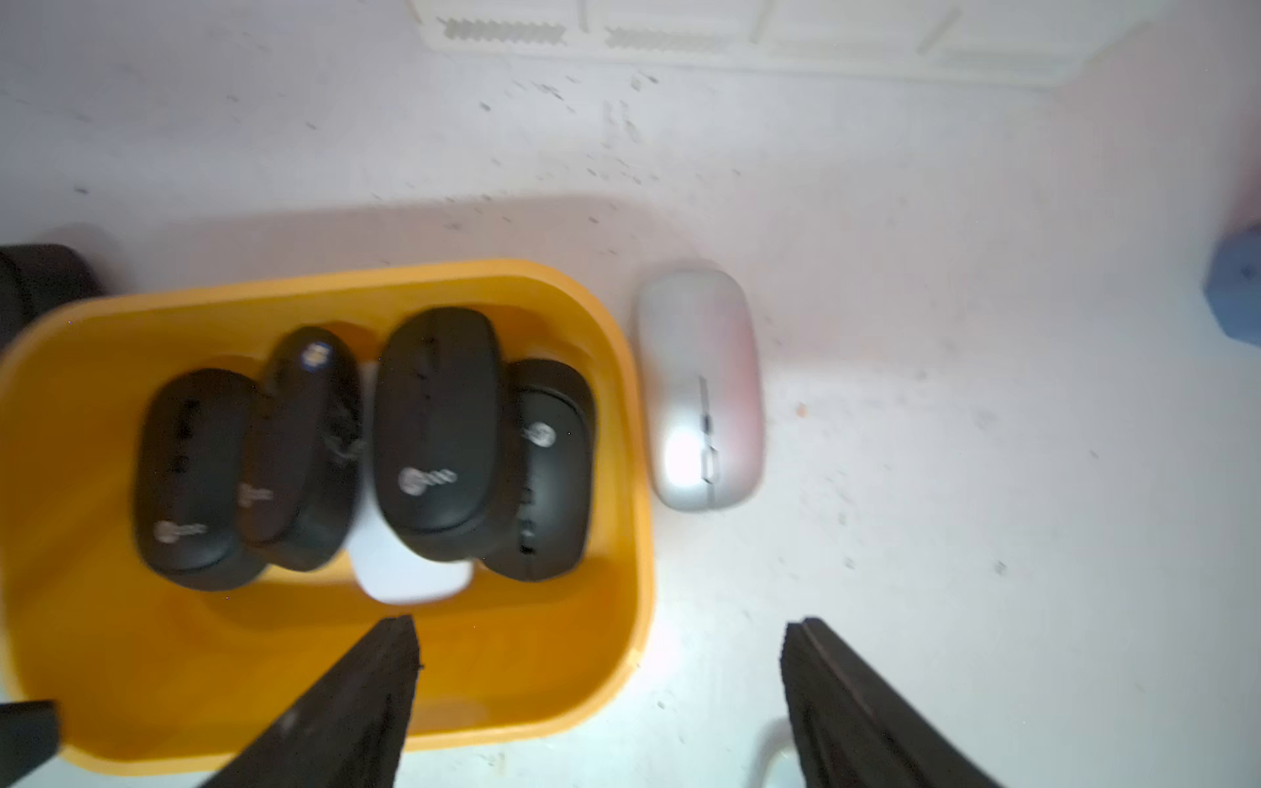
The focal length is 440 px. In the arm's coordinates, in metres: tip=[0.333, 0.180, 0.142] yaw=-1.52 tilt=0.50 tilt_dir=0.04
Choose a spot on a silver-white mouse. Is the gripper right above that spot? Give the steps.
Silver-white mouse: at (698, 346)
Going straight down, the gripper lands at: (612, 509)
Gap right in the image ≈ 0.041 m
Gap up in the image ≈ 0.076 m
Image right, in the arm's axes = (cos(yaw), sin(yaw)) = (cos(-1.52), sin(-1.52)) = (0.051, -0.999)
Image up, in the arm's axes = (-sin(yaw), cos(yaw)) = (0.999, 0.051)
Move = gap right × image right + gap up × image up = 0.041 × (0.051, -0.999) + 0.076 × (0.999, 0.051) = (0.078, -0.037) m
New position = tip + move = (0.333, 0.180) + (0.078, -0.037) = (0.411, 0.143) m
Length of the move = √(0.078² + (-0.037)²) = 0.086 m
Lined up (within 0.02 m)? 0.086 ≥ 0.02, so no
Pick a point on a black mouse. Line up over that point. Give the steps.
Black mouse: at (553, 392)
Going straight down, the gripper lands at: (612, 509)
Gap right in the image ≈ -0.027 m
Gap up in the image ≈ 0.054 m
Image right, in the arm's axes = (cos(yaw), sin(yaw)) = (cos(-1.52), sin(-1.52)) = (0.051, -0.999)
Image up, in the arm's axes = (-sin(yaw), cos(yaw)) = (0.999, 0.051)
Move = gap right × image right + gap up × image up = -0.027 × (0.051, -0.999) + 0.054 × (0.999, 0.051) = (0.053, 0.030) m
New position = tip + move = (0.333, 0.180) + (0.053, 0.030) = (0.386, 0.210) m
Length of the move = √(0.053² + 0.030²) = 0.061 m
Lined up before the move (within 0.02 m)? 0.061 ≥ 0.02, so no
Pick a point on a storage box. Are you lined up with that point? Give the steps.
Storage box: at (173, 668)
Going straight down, the gripper lands at: (612, 509)
Gap right in the image ≈ -0.192 m
Gap up in the image ≈ -0.059 m
Image right, in the arm's axes = (cos(yaw), sin(yaw)) = (cos(-1.52), sin(-1.52)) = (0.051, -0.999)
Image up, in the arm's axes = (-sin(yaw), cos(yaw)) = (0.999, 0.051)
Move = gap right × image right + gap up × image up = -0.192 × (0.051, -0.999) + (-0.059) × (0.999, 0.051) = (-0.069, 0.189) m
New position = tip + move = (0.333, 0.180) + (-0.069, 0.189) = (0.264, 0.369) m
Length of the move = √((-0.069)² + 0.189²) = 0.201 m
Lined up (within 0.02 m)? 0.201 ≥ 0.02, so no
